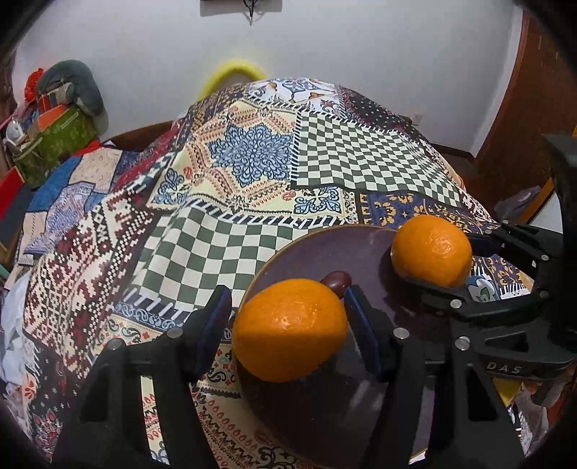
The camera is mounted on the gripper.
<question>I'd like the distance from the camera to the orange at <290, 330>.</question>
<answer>Somewhere near 8.5 centimetres.</answer>
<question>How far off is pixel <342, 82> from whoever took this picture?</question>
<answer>Roughly 108.0 centimetres from the viewpoint.</answer>
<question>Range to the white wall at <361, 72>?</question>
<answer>I'd estimate 102.1 centimetres.</answer>
